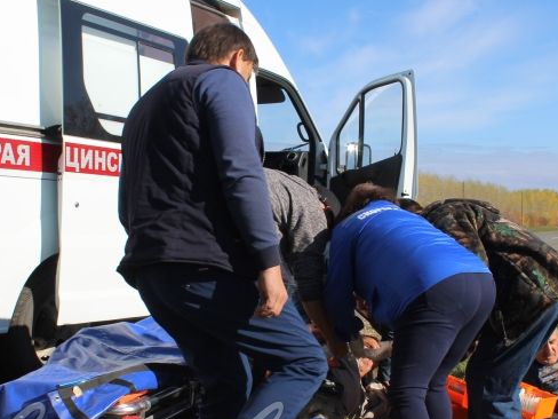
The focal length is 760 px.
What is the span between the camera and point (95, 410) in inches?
130

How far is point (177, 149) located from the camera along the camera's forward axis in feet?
8.35

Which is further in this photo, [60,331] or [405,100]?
[405,100]

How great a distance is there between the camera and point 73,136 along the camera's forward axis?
439 cm

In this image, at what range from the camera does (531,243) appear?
361 centimetres

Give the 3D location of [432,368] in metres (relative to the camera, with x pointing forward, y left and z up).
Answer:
(2.94, -0.60, -0.62)

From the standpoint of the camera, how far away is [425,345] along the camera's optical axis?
2.92 meters

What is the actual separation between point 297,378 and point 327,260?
93cm

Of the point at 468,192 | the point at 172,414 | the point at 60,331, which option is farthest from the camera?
the point at 468,192

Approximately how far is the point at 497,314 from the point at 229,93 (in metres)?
1.84

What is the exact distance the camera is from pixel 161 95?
2.61 metres

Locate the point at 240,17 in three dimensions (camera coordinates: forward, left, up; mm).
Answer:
(6008, 298, 1489)

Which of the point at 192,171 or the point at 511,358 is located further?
the point at 511,358

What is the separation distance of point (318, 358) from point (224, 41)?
46.2 inches

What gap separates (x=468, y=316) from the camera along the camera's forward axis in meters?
2.97

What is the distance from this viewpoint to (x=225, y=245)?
98.9 inches

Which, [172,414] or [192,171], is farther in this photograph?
[172,414]

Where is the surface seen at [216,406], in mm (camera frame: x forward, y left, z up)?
(2755, 227, -717)

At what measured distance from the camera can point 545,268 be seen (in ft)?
11.8

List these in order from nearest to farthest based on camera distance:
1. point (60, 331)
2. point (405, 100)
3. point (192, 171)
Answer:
point (192, 171)
point (60, 331)
point (405, 100)

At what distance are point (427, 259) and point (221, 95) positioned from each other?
1.06 m

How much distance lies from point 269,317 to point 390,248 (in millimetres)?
743

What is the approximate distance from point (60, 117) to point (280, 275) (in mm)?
2424
